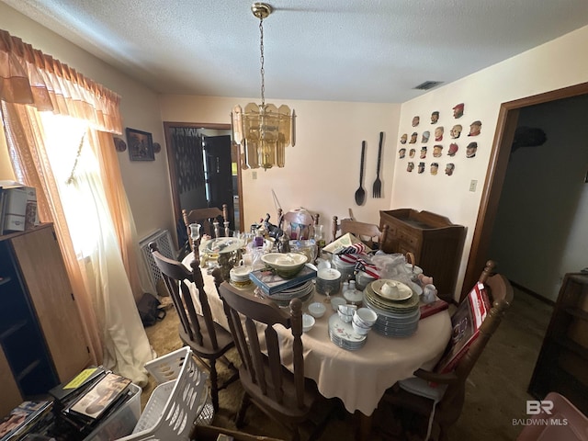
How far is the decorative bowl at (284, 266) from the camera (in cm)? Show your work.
Opposite edges: (261, 260), (307, 261)
Actual size ≈ 23.9 cm
Apparent size = √((307 - 261)² + (261 - 260)²) = 46 px
Focal length ≈ 220 px
Distance from the camera = focal length · actual size / apparent size = 220 · 23.9 / 46 = 114.3 cm
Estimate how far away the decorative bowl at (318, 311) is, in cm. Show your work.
Opposite edges: (307, 309), (326, 309)
Actual size ≈ 9.3 cm
Apparent size = 326 - 307 = 19 px
Distance from the camera = focal length · actual size / apparent size = 220 · 9.3 / 19 = 107.7 cm
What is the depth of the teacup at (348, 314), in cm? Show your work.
Opposite edges: (336, 312), (355, 312)
Actual size ≈ 8.5 cm
Apparent size = 355 - 336 = 19 px
Distance from the camera = focal length · actual size / apparent size = 220 · 8.5 / 19 = 98.4 cm
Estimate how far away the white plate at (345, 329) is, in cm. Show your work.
Opposite edges: (328, 320), (363, 343)
Actual size ≈ 17.7 cm
Apparent size = √((363 - 328)² + (343 - 320)²) = 42 px
Distance from the camera = focal length · actual size / apparent size = 220 · 17.7 / 42 = 92.7 cm
